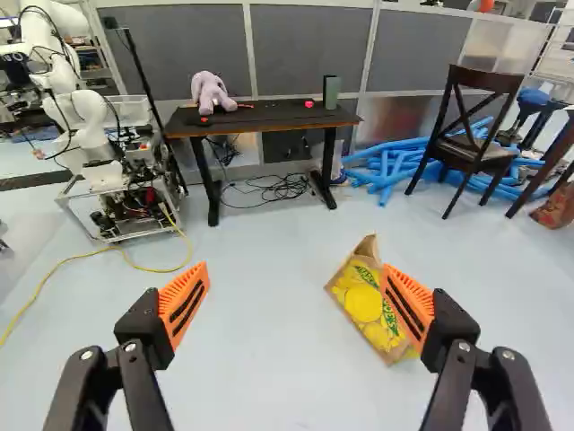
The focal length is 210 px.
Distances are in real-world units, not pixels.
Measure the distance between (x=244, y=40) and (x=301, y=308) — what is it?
5.663 feet

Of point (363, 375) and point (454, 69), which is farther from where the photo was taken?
point (454, 69)

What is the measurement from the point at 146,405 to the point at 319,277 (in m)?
1.15

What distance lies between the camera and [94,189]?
1089 mm

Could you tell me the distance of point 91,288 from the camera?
43.88 inches

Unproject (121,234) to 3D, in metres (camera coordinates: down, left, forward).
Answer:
(0.063, 1.083, 1.318)

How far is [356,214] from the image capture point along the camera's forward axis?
160.7 centimetres

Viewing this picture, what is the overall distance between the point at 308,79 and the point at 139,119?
3.935 feet

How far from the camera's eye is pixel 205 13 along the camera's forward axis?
1.28 metres

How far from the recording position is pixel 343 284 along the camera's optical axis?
1029 mm

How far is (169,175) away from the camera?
1.34 meters

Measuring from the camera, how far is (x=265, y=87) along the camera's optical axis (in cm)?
160.8

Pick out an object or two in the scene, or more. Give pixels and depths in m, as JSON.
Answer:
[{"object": "dark wooden chair", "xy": [474, 155], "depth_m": 1.301}, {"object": "upright green box", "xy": [331, 92], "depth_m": 1.334}, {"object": "lilac plush toy", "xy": [211, 93], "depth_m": 1.303}, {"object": "dark-topped counter", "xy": [260, 115], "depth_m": 1.316}]

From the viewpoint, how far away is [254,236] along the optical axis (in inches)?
56.14

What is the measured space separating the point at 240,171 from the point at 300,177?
54.6 cm

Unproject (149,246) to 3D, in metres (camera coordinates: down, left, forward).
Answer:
(0.138, 0.925, 1.345)

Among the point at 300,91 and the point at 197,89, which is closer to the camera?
the point at 197,89

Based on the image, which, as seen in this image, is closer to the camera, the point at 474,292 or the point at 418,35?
the point at 474,292
